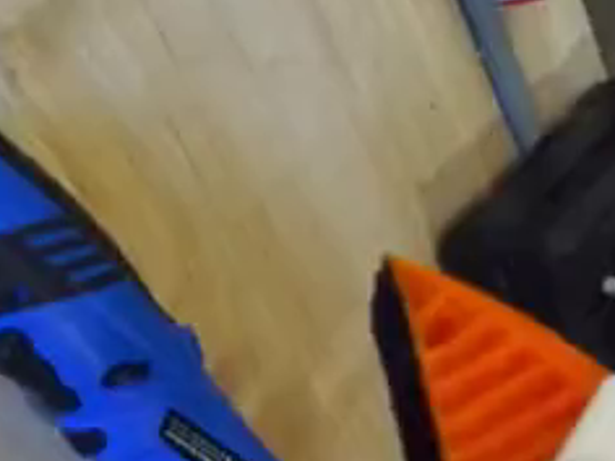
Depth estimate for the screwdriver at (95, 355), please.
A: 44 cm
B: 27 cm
B
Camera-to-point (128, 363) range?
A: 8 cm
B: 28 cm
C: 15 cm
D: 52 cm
B
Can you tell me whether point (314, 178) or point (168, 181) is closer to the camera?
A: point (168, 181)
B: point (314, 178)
A
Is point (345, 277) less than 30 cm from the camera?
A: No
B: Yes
A
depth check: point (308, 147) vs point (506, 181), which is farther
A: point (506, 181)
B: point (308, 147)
A
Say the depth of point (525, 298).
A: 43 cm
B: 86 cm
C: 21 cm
A
